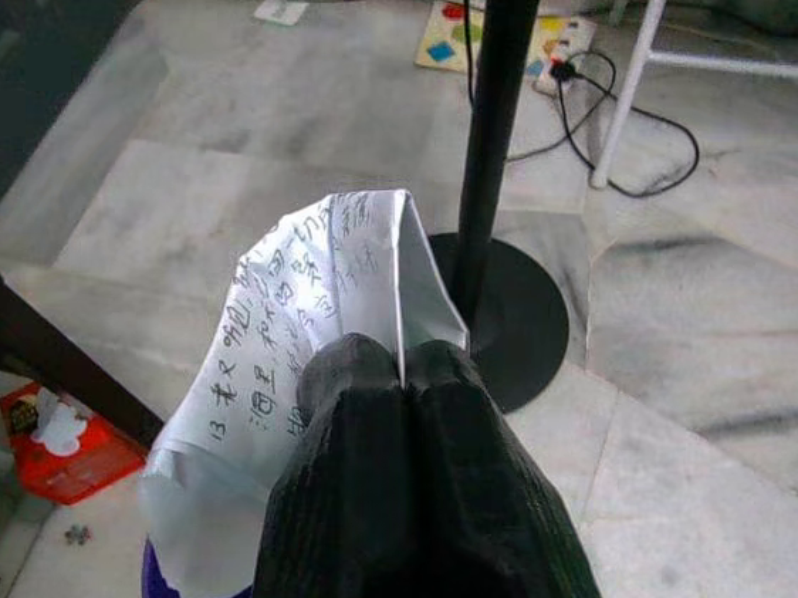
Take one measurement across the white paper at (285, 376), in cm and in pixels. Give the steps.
Physical size ~ 7.4 cm
Edges: (149, 525), (421, 228)
Size in the image = sqrt((421 - 149)**2 + (525 - 228)**2) = 403 px
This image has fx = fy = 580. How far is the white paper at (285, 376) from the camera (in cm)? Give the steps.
Depth = focal length * physical size / size in the image = 580 * 7.4 / 403 = 10.7 cm
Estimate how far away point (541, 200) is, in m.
0.887
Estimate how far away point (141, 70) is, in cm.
110.6
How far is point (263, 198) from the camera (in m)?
0.940
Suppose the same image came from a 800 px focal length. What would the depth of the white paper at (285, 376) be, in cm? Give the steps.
Depth = focal length * physical size / size in the image = 800 * 7.4 / 403 = 14.7 cm
